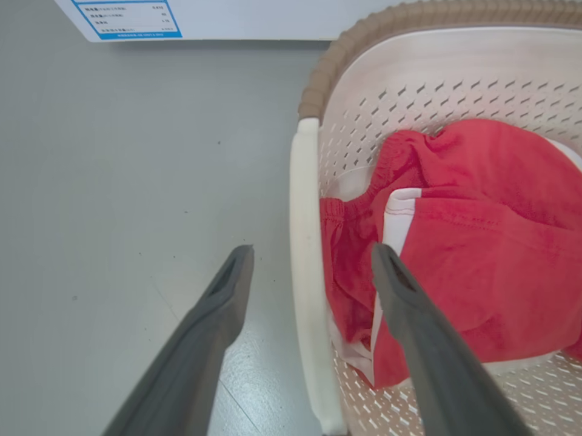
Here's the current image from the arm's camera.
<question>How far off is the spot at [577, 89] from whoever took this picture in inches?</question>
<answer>7.1 inches</answer>
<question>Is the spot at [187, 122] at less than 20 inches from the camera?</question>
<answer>yes</answer>
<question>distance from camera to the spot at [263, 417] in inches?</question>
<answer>9.4 inches</answer>
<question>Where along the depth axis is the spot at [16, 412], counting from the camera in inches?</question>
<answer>9.5 inches</answer>
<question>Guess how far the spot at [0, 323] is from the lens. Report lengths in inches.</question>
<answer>10.0 inches</answer>
